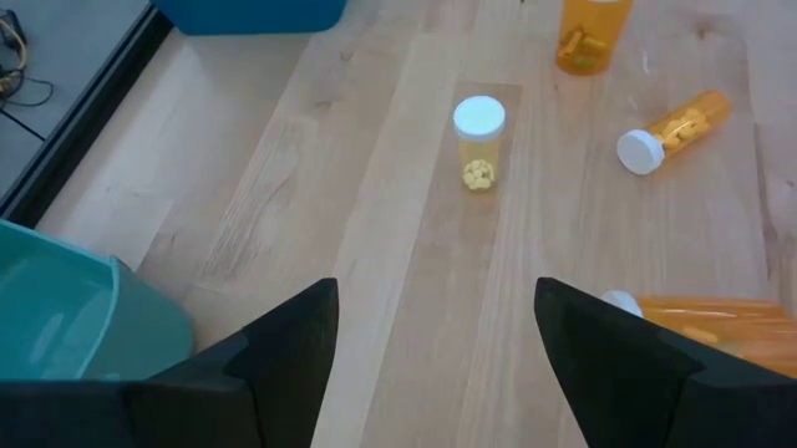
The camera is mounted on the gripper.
1. If x-coordinates increased from the right edge toward the left edge, would the pale orange medicine bottle at (649,144) have a lower x-coordinate than the white cap at (480,116)?
yes
2. Trimming one side off the image so that the pale orange medicine bottle at (649,144) is cut out, which side goes, the right or left?
right
